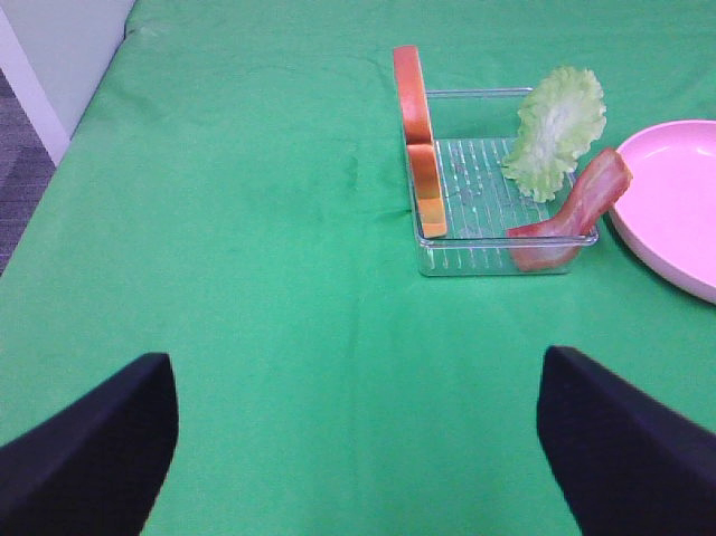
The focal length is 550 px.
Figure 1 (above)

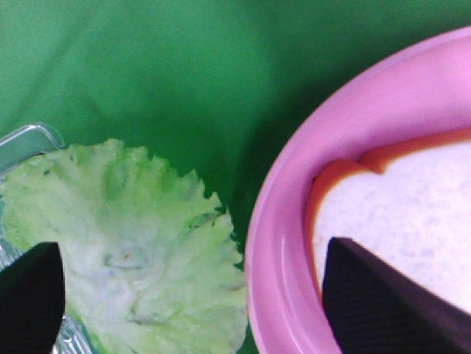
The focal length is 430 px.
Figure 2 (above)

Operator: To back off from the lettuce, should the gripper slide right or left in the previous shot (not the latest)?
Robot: left
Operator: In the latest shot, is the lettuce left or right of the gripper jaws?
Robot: left
